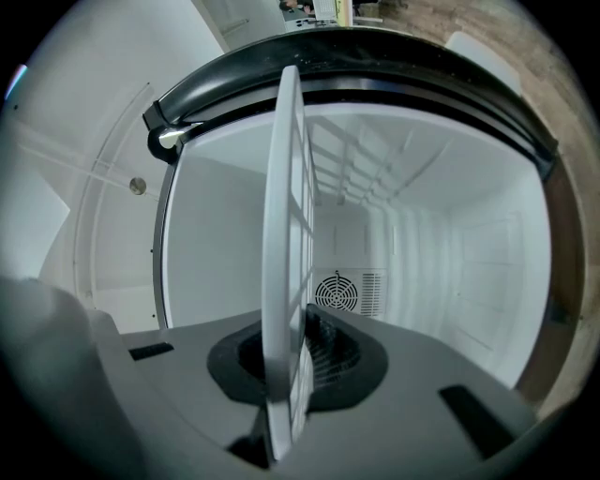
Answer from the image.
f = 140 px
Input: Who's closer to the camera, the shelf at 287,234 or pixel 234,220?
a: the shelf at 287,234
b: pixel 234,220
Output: a: the shelf at 287,234
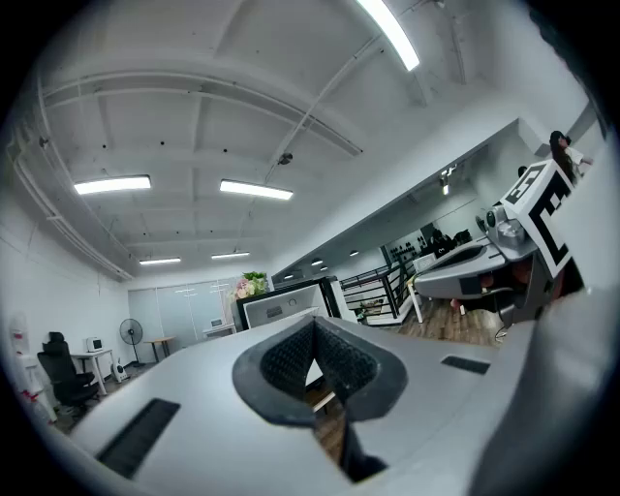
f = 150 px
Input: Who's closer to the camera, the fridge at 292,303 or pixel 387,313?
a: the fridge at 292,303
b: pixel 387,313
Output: a: the fridge at 292,303
